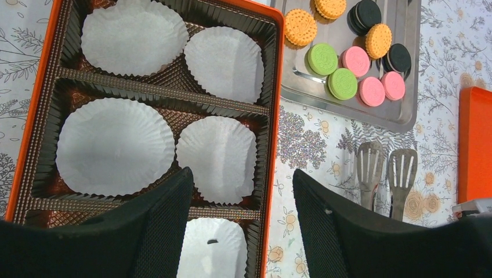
[request] By how much should the gripper move forward to bring its tips level with the green cookie seen at (322, 54)? Roughly is fine. Reply in plain English.
[reply] Only counting the approach direction, the green cookie seen at (322, 54) is forward of the fingertip plane by 224 millimetres.
[request] By how much should the gripper move forward to bring its tips level with the pleated white paper liner seen at (115, 152)? Roughly is fine. Reply in plain English.
[reply] Only counting the approach direction, the pleated white paper liner seen at (115, 152) is forward of the fingertip plane by 65 millimetres.
[request] By how much should the gripper move forward to bring its tips level with the metal tray seen at (393, 116)? Roughly is fine. Reply in plain English.
[reply] Only counting the approach direction, the metal tray seen at (393, 116) is forward of the fingertip plane by 193 millimetres.
[request] The pleated white paper liner seen at (115, 152), left of the hand or right of it? Reply in plain English.
[reply] The pleated white paper liner seen at (115, 152) lies to the gripper's left.
[request] The gripper needs to line up with the metal tray seen at (393, 116); what side-to-side move does that take? Roughly is fine. Reply in plain English.
[reply] The left/right gap between the gripper fingers and the metal tray seen at (393, 116) measures 226 millimetres to the right.
[request] gripper to the green cookie seen at (322, 54): go left or go right? Reply in plain English.
[reply] With respect to the fingers, the green cookie seen at (322, 54) is located on the right.
[request] Say whether the arm needs to shift left or right to align with the orange box seen at (45, 204). Reply in plain English.
[reply] The lateral correction needed for the orange box seen at (45, 204) is to the left.
